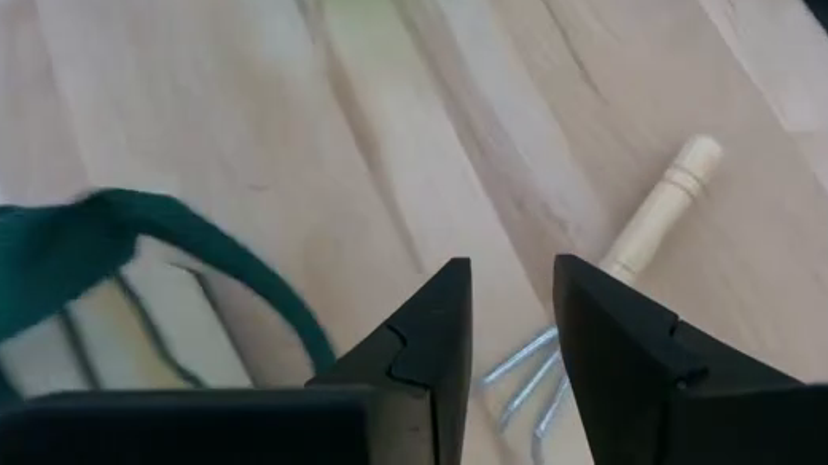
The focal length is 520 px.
> How far ahead of the fingertips, along the gripper's axis, is the mini rake near (650, 225)?
A: 0.241 m
B: 0.112 m
B
> Find the left/right offset of the mini rake near (650, 225) relative to the tips of the gripper.
A: right 0.073 m
B: left 0.073 m
A
